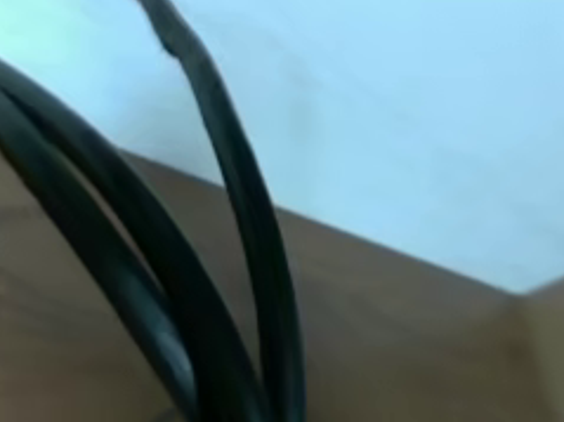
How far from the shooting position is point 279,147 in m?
0.626

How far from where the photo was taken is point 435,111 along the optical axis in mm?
623

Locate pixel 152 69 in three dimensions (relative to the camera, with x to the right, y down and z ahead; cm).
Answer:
(-8.7, -9.5, 51.6)

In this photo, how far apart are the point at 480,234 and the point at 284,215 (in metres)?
0.256

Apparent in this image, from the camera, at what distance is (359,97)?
58.5 cm

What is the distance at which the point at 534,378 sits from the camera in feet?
3.287

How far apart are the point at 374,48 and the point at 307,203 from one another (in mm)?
218

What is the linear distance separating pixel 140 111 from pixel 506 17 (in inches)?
10.44

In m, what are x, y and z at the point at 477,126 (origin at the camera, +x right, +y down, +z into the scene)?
(0.165, -0.072, 0.653)

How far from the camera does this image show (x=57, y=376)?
0.458 m

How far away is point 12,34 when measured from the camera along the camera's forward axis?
1.528ft

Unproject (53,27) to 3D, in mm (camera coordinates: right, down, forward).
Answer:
(-139, -111, 465)

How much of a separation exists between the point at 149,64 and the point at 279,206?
0.241 meters

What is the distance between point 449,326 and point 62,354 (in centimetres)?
52.4

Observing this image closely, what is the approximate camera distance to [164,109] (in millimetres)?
558

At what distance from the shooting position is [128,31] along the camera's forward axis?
48.1 cm

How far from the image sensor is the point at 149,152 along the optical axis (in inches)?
23.66

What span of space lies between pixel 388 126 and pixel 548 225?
33.1 centimetres
